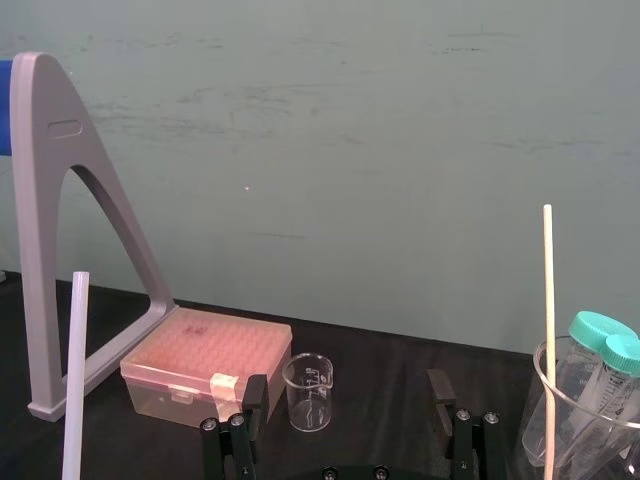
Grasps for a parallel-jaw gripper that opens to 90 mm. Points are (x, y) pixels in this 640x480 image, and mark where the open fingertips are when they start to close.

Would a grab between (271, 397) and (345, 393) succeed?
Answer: No

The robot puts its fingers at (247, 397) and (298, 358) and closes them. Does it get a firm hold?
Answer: No

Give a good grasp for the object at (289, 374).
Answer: [[288, 426], [338, 380]]

